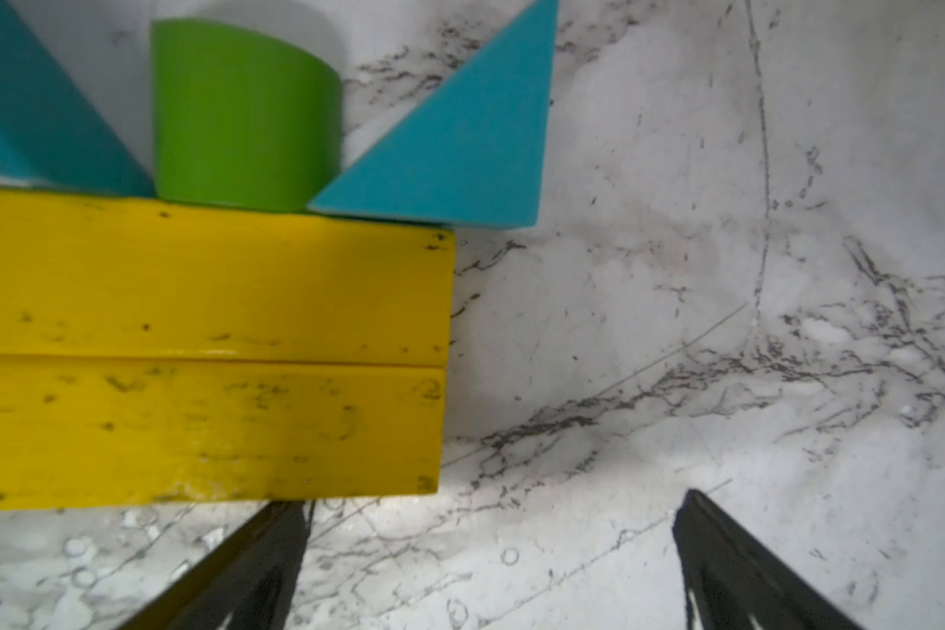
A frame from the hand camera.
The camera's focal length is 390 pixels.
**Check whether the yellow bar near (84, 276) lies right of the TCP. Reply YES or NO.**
NO.

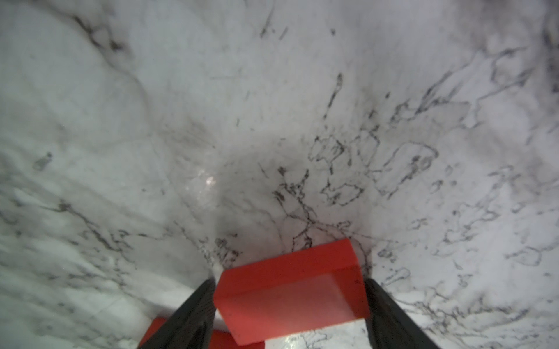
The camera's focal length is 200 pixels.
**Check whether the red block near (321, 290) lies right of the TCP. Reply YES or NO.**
YES.

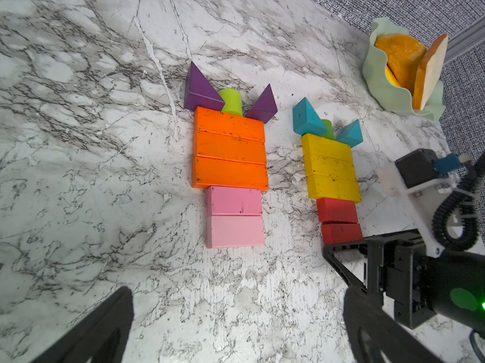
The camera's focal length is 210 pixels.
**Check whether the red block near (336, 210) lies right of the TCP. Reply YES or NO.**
YES.

